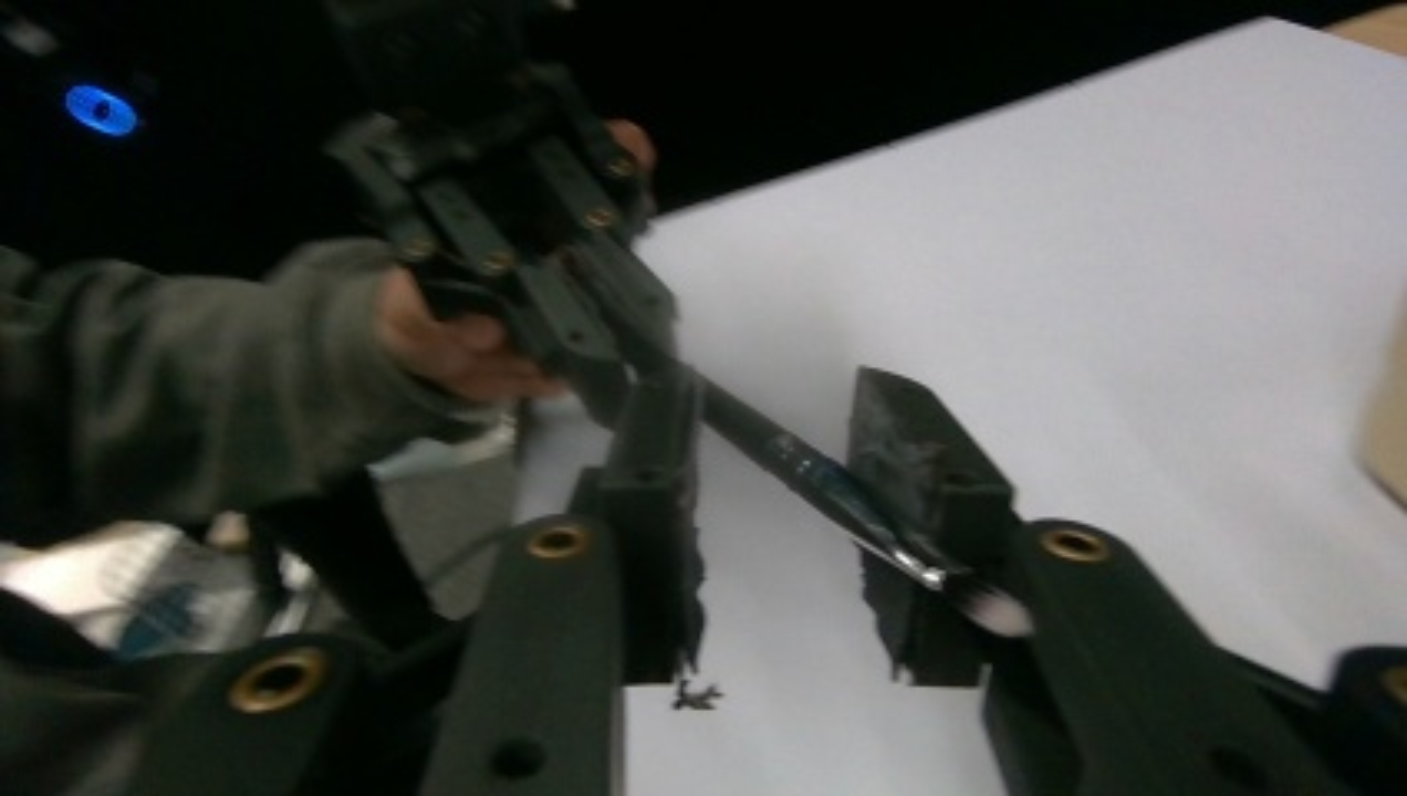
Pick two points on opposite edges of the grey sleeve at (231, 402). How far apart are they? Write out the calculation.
True size ~ 10.3 cm
Edges: (228, 279), (235, 508)
Apparent size = sqrt((235 - 228)**2 + (508 - 279)**2) = 229 px
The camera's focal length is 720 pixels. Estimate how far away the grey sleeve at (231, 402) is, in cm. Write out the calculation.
Depth = focal length * true size / apparent size = 720 * 10.3 / 229 = 32.4 cm
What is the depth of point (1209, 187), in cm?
35.3
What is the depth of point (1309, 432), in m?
0.242
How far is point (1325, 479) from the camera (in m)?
0.229
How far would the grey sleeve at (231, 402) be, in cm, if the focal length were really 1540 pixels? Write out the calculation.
Depth = focal length * true size / apparent size = 1540 * 10.3 / 229 = 69.3 cm
